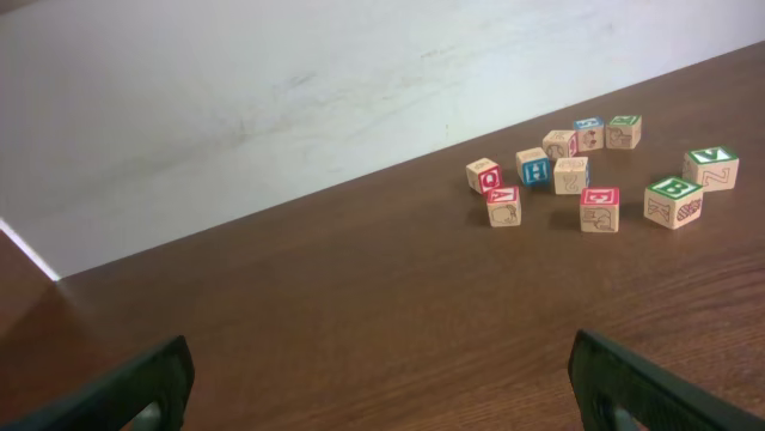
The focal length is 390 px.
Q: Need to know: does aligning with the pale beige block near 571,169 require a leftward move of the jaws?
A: no
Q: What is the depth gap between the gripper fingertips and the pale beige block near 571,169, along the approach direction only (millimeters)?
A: 313 mm from the fingertips.
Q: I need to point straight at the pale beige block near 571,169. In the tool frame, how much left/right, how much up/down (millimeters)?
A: Move the gripper 196 mm right and 61 mm down.
